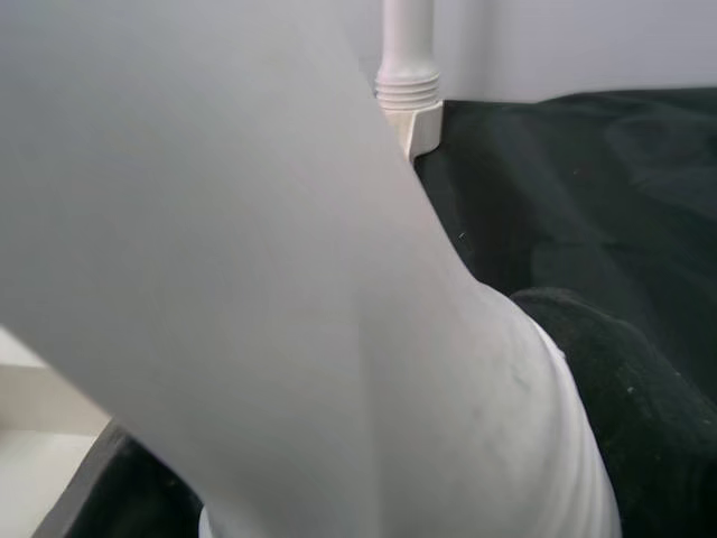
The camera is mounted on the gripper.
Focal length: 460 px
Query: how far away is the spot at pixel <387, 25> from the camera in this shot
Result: The depth is 10.7 in.
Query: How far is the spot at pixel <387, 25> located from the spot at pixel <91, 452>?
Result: That's roughly 10.8 in.
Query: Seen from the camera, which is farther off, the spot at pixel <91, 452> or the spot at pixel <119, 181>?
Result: The farther one is the spot at pixel <91, 452>.
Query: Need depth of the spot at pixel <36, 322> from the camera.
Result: The spot at pixel <36, 322> sits about 1.5 in away.
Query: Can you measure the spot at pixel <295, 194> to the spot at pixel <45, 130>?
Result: About 1.0 in apart.
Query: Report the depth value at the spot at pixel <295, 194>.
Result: Roughly 2.0 in.
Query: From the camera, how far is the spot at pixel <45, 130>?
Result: That's 1.8 in.
